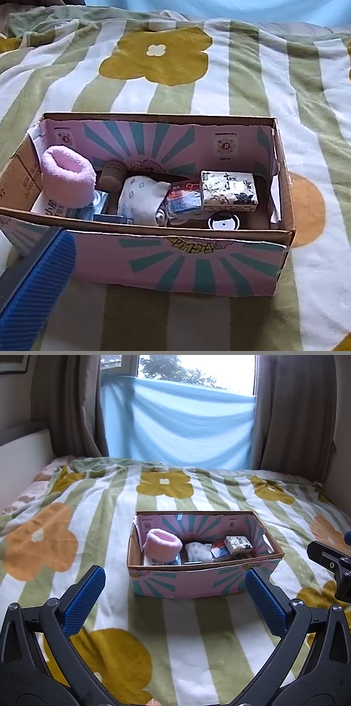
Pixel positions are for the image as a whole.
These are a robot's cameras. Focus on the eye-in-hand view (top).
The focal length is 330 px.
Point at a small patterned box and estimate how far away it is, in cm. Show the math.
Location: (228, 190)
Edge pixels: (200, 190), (256, 192)
Apparent size = sqrt((256 - 200)^2 + (192 - 190)^2) = 56 px
Physical size: about 6.4 cm
Distance from the camera = focal length * physical size / apparent size = 330 * 6.4 / 56 = 37.7 cm
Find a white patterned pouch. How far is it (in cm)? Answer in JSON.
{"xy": [139, 198], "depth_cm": 38.0}
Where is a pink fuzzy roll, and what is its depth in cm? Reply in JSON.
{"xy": [67, 174], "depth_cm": 34.5}
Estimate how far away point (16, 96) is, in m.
0.548
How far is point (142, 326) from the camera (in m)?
0.303
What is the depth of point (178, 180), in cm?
43.8
